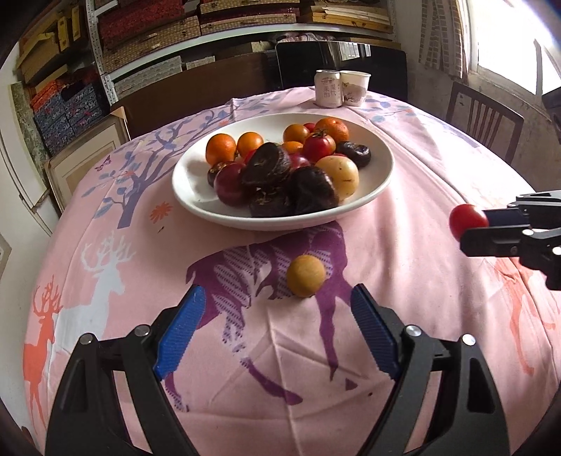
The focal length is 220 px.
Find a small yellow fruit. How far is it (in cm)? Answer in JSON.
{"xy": [306, 271], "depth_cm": 14.2}
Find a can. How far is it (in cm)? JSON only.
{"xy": [328, 81], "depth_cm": 38.2}
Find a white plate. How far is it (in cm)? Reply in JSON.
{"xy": [193, 192], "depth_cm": 22.1}
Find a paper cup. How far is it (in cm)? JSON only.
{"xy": [353, 81], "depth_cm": 38.1}
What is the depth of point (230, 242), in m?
0.190
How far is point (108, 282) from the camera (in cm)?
17.1
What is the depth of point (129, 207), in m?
0.256
